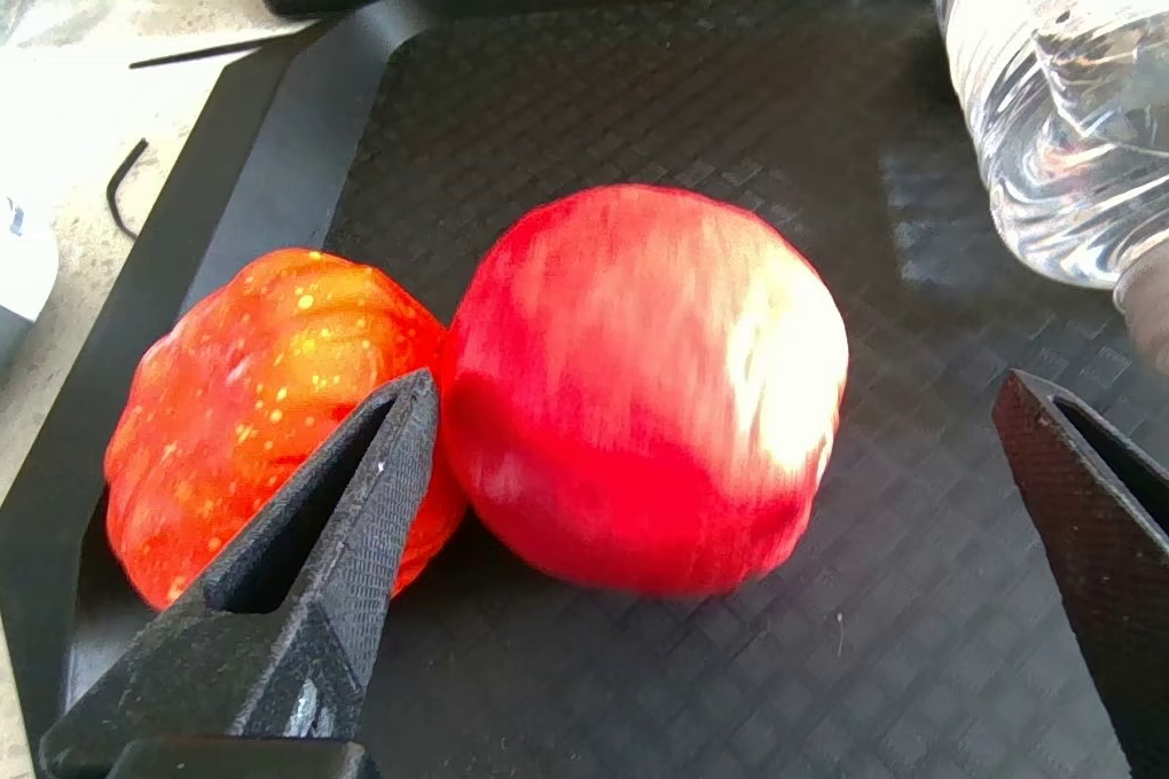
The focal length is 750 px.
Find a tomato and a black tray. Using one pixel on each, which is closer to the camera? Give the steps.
Tomato: pixel (256, 401), depth ≈ 14.3 cm
Black tray: pixel (612, 92), depth ≈ 27.6 cm
Comparison: 14.3 < 27.6
Answer: tomato
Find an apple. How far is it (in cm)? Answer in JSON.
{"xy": [646, 388], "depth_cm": 12.5}
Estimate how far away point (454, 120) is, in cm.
27.9
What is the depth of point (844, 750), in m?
0.162
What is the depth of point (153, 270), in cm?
21.9
